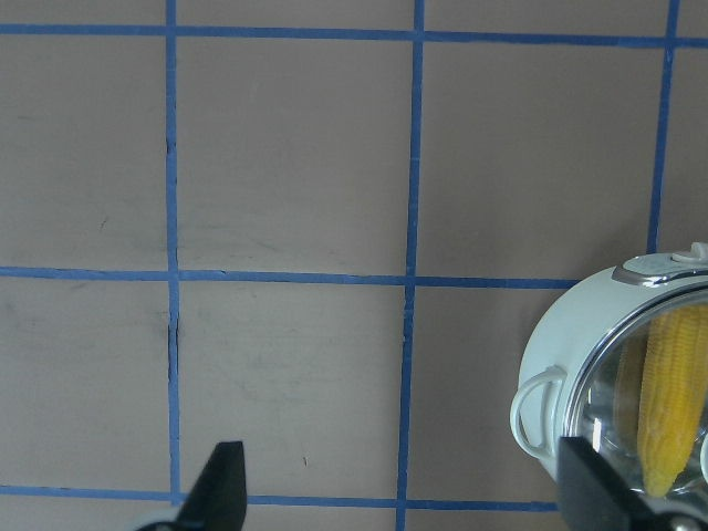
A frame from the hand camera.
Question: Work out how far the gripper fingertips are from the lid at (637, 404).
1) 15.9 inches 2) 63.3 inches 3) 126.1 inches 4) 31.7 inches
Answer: 1

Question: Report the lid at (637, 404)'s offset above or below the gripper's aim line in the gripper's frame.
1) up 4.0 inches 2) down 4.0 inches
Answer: 2

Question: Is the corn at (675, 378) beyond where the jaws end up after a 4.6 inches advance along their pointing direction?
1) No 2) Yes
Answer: 2

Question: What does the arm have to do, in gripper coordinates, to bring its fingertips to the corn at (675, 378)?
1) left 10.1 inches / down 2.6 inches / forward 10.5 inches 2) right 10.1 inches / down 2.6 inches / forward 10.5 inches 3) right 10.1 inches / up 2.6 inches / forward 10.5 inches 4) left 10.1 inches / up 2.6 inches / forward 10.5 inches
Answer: 2

